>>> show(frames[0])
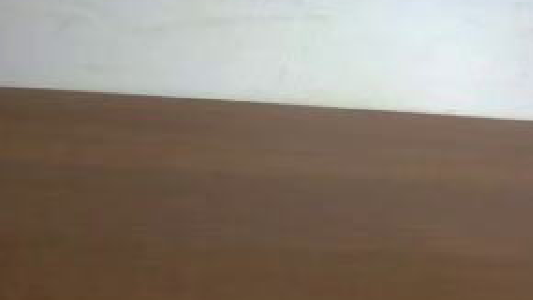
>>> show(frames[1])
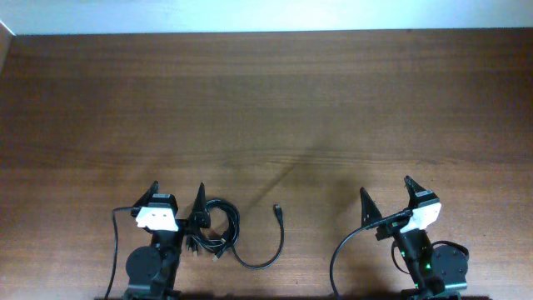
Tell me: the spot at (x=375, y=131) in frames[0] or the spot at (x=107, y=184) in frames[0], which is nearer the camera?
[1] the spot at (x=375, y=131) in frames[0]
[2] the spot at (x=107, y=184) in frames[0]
2

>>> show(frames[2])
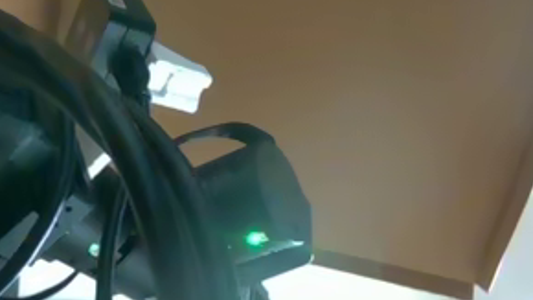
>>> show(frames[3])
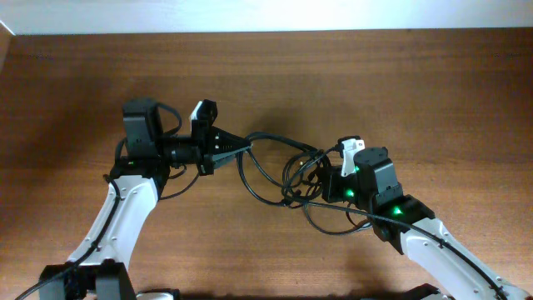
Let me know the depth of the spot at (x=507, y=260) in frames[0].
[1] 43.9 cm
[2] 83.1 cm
1

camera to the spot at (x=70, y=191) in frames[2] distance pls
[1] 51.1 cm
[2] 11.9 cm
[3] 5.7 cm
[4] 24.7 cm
4

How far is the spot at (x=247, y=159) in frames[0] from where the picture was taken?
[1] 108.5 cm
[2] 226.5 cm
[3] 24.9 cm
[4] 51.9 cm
4

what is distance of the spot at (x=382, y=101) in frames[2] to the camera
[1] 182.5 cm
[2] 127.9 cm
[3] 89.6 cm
3

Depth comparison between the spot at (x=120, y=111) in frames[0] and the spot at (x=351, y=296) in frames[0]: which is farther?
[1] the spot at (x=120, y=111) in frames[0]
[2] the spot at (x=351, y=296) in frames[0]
1

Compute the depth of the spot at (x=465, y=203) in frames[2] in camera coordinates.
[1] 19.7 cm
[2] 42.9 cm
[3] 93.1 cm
3

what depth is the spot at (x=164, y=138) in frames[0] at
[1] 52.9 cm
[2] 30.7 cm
1

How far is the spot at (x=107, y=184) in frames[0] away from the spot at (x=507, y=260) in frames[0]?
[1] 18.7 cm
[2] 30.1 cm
2

